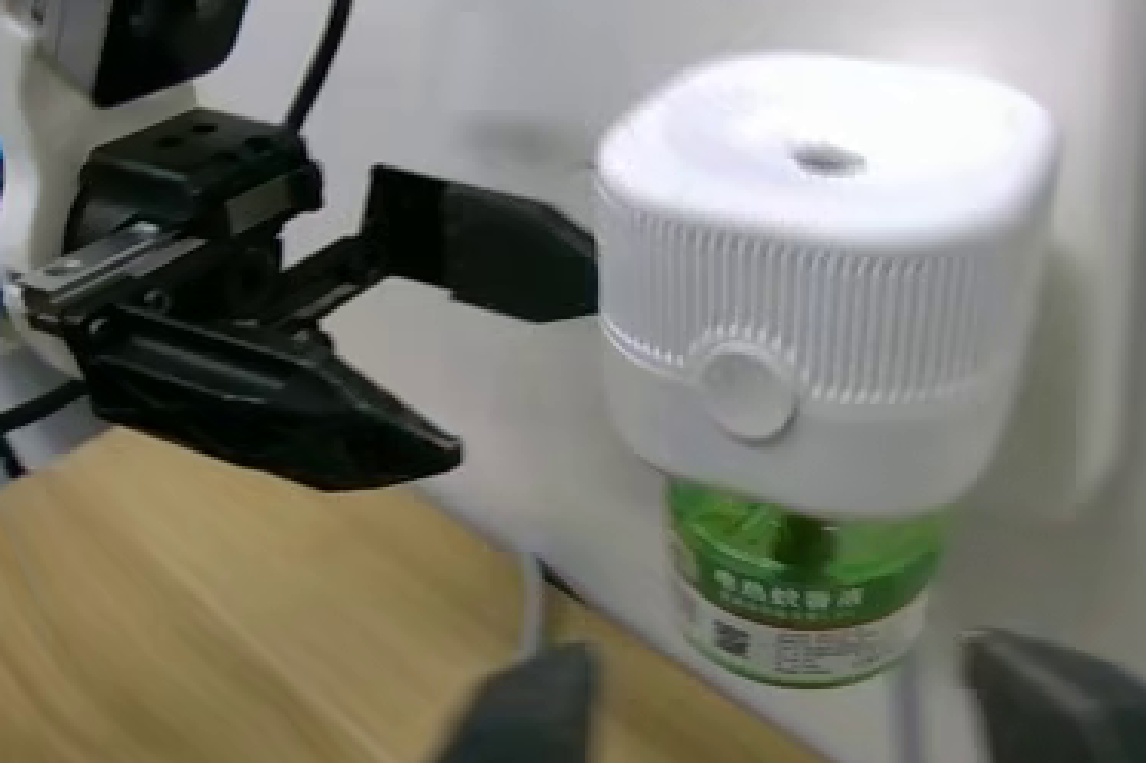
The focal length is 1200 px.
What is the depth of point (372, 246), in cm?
28.6
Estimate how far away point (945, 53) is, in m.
0.194
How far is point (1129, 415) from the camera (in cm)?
24.0
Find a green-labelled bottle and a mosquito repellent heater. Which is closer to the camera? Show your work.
Green-labelled bottle: at (804, 580), depth ~ 20.1 cm
Mosquito repellent heater: at (828, 228), depth ~ 15.6 cm
Comparison: 15.6 < 20.1
Closer: mosquito repellent heater
